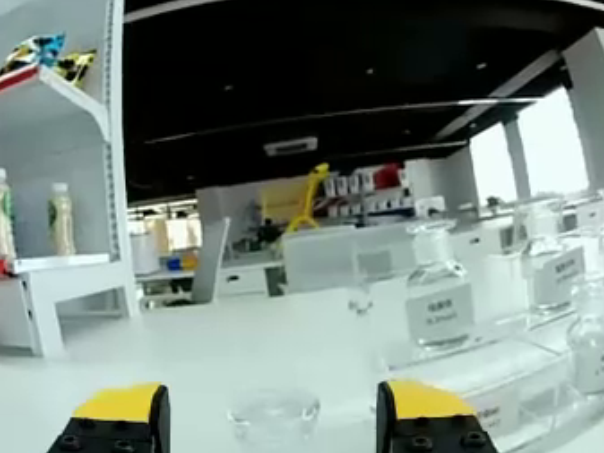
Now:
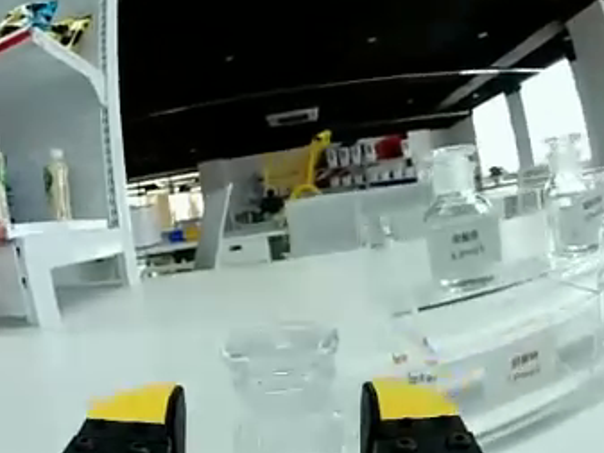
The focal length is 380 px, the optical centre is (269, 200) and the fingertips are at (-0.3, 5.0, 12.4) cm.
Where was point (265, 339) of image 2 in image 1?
[262, 406]
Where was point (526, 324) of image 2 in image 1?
[493, 380]
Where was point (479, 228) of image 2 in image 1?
[453, 297]
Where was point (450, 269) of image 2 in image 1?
[426, 332]
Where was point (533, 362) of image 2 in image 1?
[493, 416]
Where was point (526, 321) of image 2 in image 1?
[493, 377]
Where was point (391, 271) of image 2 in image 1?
[373, 331]
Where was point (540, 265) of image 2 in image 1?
[514, 323]
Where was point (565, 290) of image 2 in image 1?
[531, 350]
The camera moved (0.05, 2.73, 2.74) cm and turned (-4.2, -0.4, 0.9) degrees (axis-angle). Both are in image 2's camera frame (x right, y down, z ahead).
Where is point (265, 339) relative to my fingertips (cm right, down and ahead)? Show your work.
In image 1: (262, 406)
Lens distortion: too large to triangulate
Depth by eye: about 11.6 cm
Right of the camera: about -0.1 cm
Down from the camera: about 4.5 cm
From the fingertips = (right, down, depth) - fingertips = (-0.1, 4.5, 11.6) - (-0.3, 5.0, 12.4) = (0.2, -0.5, -0.8) cm
Would the fingertips close on that exact spot? yes
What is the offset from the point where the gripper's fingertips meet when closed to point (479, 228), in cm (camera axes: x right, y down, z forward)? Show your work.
In image 1: (453, 297)
Lens distortion: too large to triangulate
Depth by eye: about 20.0 cm
Right of the camera: about 12.4 cm
Down from the camera: about 1.6 cm
From the fingertips = (right, down, depth) - fingertips = (12.4, 1.6, 20.0) - (-0.3, 5.0, 12.4) = (12.7, -3.4, 7.6) cm
Would the fingertips close on that exact spot? no
